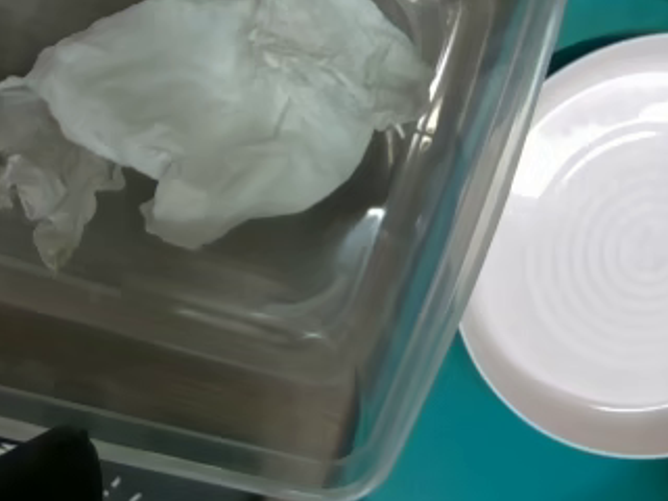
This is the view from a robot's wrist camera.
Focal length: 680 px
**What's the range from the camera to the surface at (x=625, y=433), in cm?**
approximately 30.1 cm

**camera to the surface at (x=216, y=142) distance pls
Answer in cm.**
approximately 25.3 cm

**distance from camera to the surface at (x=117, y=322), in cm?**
approximately 30.2 cm

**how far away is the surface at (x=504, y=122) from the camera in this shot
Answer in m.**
approximately 0.184 m

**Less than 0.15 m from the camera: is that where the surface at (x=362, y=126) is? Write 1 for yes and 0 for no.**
0

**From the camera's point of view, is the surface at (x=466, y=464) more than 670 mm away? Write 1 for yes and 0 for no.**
0

